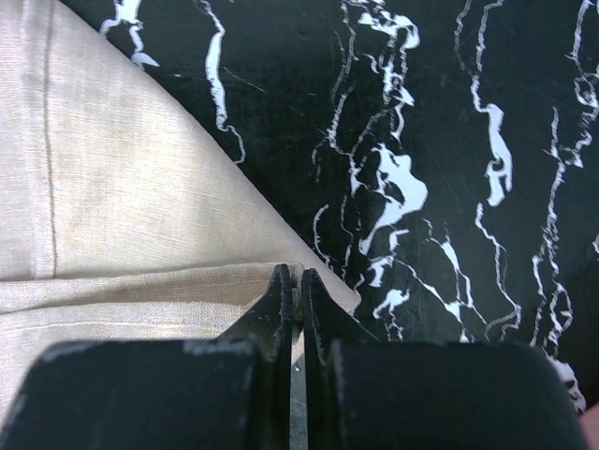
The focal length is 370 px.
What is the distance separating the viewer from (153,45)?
0.185 metres

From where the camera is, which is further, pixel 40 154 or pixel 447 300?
pixel 447 300

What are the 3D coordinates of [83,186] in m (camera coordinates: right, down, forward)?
(-0.112, -0.022, 0.185)

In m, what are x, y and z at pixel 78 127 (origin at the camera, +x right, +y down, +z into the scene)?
(-0.108, -0.049, 0.174)

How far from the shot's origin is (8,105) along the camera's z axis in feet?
0.561

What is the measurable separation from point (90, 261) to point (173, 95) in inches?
3.88

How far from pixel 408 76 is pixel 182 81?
116mm

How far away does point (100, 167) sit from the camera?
0.599 ft

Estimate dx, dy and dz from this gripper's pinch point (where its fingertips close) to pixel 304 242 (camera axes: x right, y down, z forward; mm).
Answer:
(3, -12, 47)

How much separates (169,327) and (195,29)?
150 mm

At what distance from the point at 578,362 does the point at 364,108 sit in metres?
0.189

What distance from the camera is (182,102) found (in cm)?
18.9

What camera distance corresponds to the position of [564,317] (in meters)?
0.205

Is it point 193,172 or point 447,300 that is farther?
point 447,300

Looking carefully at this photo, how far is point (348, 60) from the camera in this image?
0.186 meters

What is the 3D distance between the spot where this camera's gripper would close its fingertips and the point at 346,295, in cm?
5.5

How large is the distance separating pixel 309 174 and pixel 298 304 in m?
0.102

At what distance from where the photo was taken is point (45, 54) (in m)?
0.167

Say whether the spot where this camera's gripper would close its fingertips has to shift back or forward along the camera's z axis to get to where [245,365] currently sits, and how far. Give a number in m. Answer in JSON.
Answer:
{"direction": "back", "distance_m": 0.111}

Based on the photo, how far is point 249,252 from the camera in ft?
0.625

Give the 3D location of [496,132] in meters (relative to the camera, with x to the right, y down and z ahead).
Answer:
(0.101, -0.050, 0.190)

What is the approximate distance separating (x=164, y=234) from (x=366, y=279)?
0.364 feet

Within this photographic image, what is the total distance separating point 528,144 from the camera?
19.1 centimetres

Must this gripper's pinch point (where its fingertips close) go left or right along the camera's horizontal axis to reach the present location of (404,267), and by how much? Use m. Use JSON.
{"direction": "right", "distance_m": 0.058}
